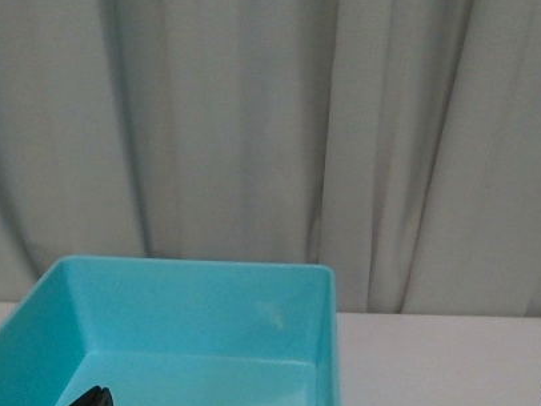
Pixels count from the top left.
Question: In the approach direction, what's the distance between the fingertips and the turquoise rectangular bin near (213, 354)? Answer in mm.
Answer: 321 millimetres

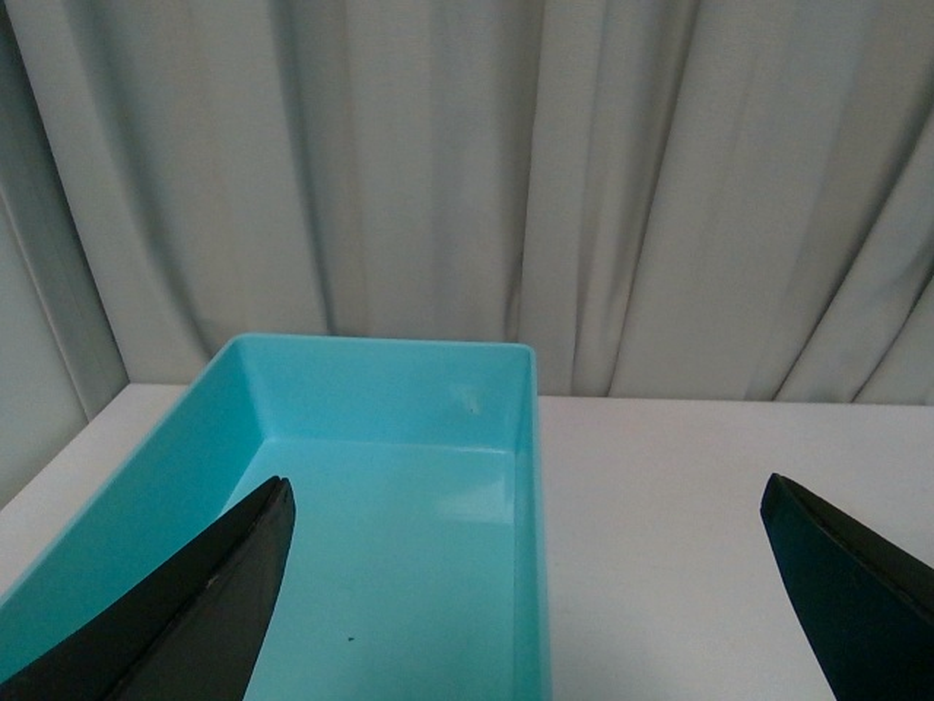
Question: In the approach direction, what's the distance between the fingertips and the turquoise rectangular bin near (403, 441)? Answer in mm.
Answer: 320 millimetres

